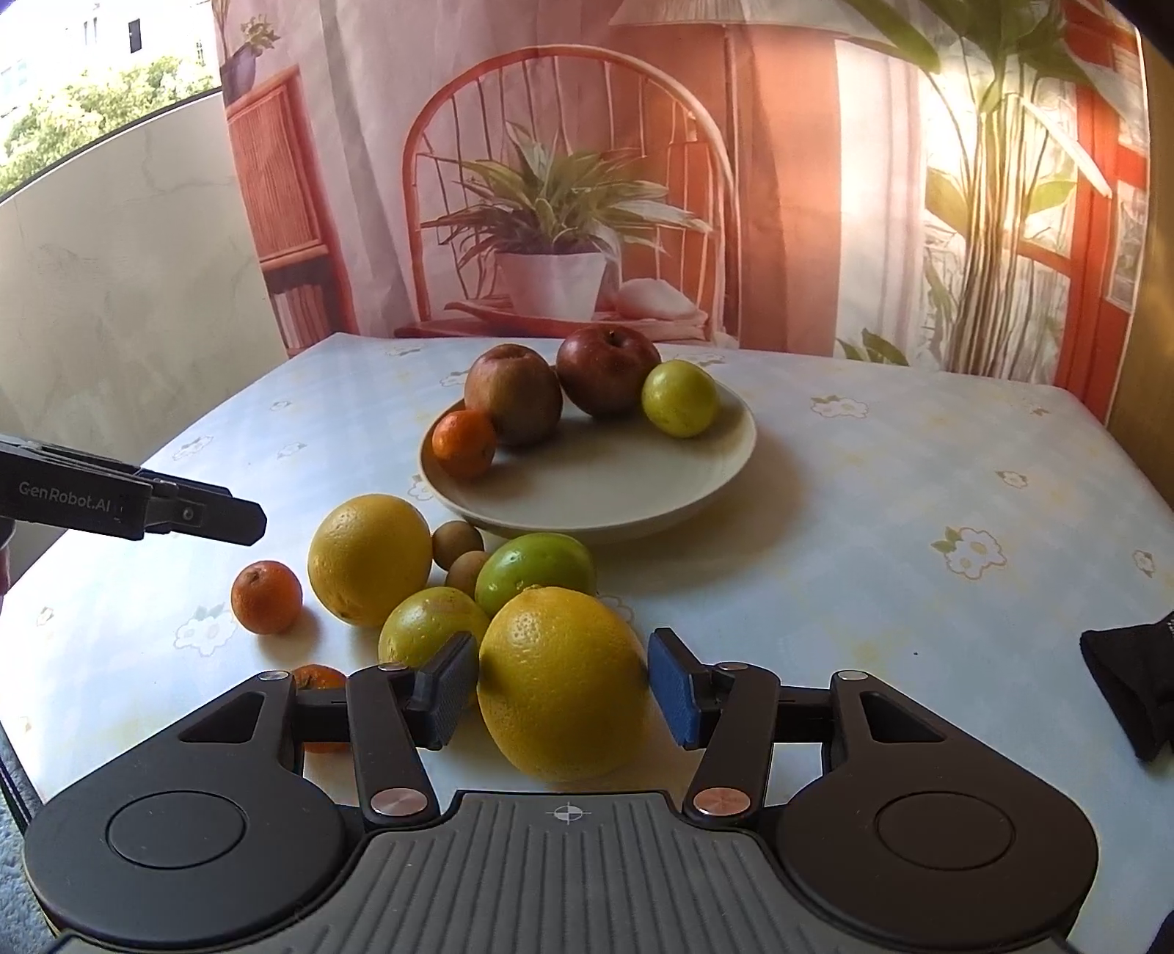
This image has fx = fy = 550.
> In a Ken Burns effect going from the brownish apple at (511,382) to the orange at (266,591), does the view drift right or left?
Left.
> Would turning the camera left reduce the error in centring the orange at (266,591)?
Yes.
